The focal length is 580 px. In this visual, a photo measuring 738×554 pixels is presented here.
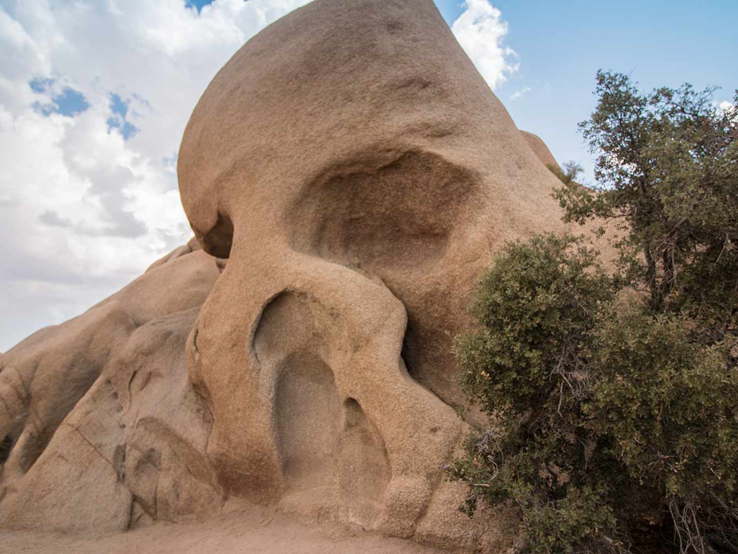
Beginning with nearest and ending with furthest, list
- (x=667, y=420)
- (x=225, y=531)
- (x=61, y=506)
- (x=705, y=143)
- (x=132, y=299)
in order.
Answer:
1. (x=667, y=420)
2. (x=705, y=143)
3. (x=225, y=531)
4. (x=61, y=506)
5. (x=132, y=299)

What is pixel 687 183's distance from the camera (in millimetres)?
6498

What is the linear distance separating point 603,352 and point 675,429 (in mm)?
1073

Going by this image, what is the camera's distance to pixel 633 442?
19.5 ft

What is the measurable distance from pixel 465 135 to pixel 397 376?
4.29 metres

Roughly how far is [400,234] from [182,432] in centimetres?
566

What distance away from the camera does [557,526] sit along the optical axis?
20.2ft

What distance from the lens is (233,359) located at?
32.7 feet

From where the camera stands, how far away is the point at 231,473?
10.0 metres

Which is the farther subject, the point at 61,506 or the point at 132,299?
the point at 132,299

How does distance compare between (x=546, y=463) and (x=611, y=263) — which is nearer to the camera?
(x=546, y=463)

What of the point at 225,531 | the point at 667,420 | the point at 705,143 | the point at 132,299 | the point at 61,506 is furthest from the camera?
the point at 132,299

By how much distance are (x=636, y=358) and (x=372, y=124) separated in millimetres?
5832

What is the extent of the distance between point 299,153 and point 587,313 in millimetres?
5809

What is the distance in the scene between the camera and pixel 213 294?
35.8 ft

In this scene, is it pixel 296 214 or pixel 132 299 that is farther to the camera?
pixel 132 299

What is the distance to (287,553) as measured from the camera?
788cm

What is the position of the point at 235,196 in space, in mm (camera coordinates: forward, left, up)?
(11002, 2530, 1513)

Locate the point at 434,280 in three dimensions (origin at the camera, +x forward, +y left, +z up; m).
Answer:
(9.51, -1.08, -0.05)

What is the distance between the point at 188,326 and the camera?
44.8 feet

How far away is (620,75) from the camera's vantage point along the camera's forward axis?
26.6 feet

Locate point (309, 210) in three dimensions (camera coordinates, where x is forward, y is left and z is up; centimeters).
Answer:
(1031, 106, 119)

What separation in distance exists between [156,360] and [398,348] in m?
6.87
